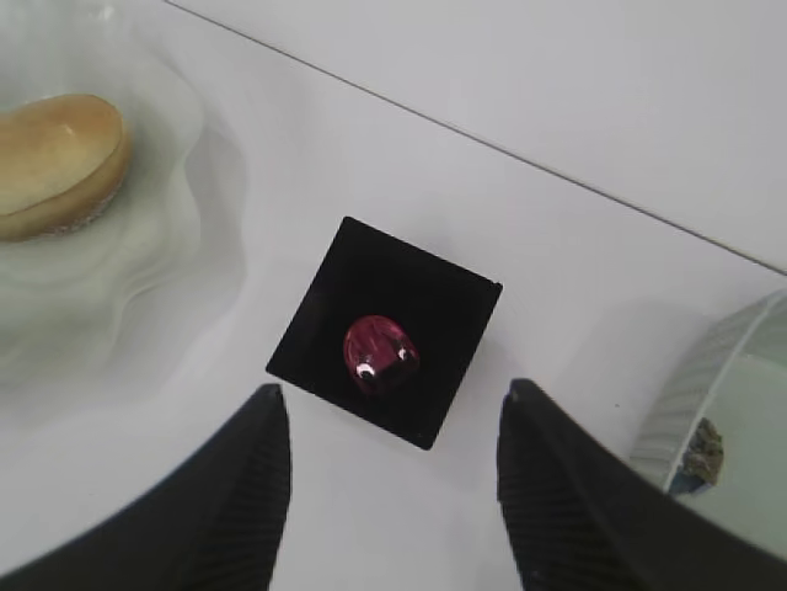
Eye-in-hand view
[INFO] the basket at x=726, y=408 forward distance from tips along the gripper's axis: 6.6 in
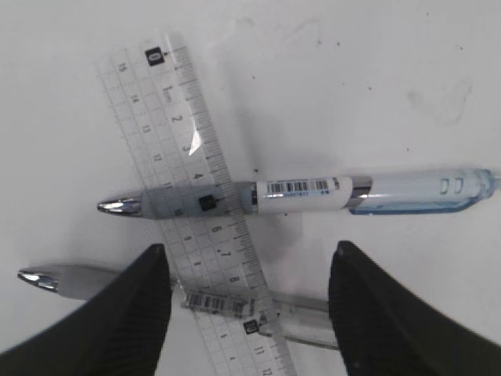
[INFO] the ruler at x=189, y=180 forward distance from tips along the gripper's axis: 0.8 in
